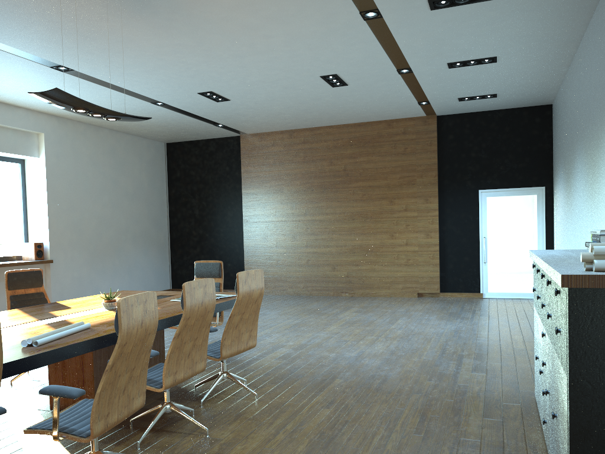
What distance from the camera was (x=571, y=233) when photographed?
7618 millimetres

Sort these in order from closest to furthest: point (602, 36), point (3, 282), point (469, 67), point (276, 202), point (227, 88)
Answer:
point (602, 36)
point (469, 67)
point (227, 88)
point (3, 282)
point (276, 202)

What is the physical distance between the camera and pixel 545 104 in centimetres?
995

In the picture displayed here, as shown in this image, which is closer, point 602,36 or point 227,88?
point 602,36

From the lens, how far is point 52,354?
10.0ft

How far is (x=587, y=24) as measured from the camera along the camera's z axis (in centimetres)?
599

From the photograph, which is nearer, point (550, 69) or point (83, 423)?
point (83, 423)

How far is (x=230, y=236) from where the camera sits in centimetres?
1244

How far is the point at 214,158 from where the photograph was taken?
1248cm

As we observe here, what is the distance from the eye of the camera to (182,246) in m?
12.9

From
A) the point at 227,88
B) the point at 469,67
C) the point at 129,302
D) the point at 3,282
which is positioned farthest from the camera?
the point at 3,282

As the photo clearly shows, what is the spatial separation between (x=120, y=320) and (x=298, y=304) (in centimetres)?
776

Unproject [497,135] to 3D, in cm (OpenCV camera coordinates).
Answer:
(383, -227, 1027)

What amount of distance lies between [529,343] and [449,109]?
211 inches

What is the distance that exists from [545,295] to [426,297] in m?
7.68

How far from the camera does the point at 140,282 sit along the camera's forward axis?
12.0 metres

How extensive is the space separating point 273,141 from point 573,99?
6.40 meters

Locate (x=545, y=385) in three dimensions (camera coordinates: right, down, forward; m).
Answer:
(1.55, 0.85, 3.34)

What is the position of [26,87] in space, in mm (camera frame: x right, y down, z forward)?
(-4141, -2454, 7863)

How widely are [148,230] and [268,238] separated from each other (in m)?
2.86

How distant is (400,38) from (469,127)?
4708 millimetres

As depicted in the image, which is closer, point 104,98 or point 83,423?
point 83,423

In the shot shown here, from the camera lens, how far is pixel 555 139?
9498mm
